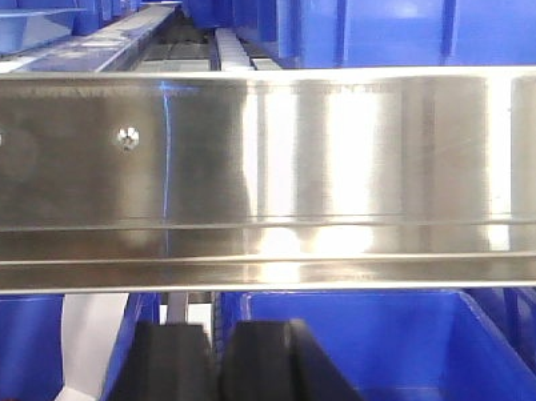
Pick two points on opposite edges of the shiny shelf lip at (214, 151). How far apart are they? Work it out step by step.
Actual span ≈ 9.2 cm
Edges: (213, 76), (216, 284)
Span in pixels = sqrt((216 - 213)^2 + (284 - 76)^2) = 208 px
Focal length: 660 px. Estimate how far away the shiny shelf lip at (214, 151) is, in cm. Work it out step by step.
Distance = focal length * actual span / span in pixels = 660 * 9.2 / 208 = 29.2 cm
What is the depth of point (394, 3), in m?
0.34
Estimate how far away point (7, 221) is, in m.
0.28
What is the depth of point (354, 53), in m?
0.35
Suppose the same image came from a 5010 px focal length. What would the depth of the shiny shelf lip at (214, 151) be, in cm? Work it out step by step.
Distance = focal length * actual span / span in pixels = 5010 * 9.2 / 208 = 221.6 cm
